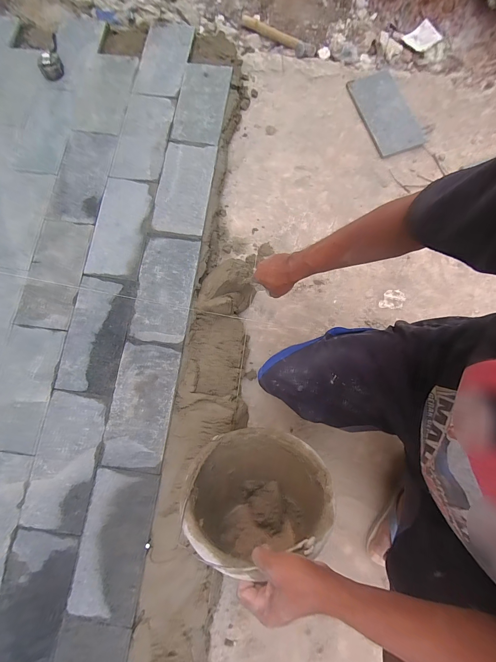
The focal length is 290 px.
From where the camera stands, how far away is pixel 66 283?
759 millimetres

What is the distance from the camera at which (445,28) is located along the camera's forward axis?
39.75 inches

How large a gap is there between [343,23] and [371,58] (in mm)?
193

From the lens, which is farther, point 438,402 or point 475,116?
point 475,116

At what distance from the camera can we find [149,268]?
76.8 centimetres

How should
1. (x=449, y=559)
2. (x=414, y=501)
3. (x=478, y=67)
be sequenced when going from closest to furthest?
(x=449, y=559) → (x=414, y=501) → (x=478, y=67)

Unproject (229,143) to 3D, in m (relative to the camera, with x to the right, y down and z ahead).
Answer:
(-0.060, -0.610, 0.930)

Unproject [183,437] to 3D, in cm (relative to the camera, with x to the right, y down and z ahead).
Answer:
(-15.6, 25.9, 69.2)

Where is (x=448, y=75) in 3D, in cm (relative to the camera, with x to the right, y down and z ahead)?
(69.4, -88.3, 98.5)

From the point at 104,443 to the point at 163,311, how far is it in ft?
1.132

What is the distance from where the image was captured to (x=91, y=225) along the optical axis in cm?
79.4

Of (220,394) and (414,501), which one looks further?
(220,394)

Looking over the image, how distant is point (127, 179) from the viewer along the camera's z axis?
32.61 inches

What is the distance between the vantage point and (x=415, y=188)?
867 mm

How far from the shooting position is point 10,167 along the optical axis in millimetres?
835

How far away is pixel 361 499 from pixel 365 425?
0.261 m

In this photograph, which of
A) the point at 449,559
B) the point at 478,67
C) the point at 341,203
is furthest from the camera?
the point at 478,67

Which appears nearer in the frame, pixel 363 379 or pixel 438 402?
pixel 438 402

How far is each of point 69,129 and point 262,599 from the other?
1197 millimetres

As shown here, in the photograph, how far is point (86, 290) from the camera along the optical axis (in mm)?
754

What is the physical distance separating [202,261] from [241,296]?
15.6 cm

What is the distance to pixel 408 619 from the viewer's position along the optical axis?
0.303 metres

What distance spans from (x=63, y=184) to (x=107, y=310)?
0.410 meters
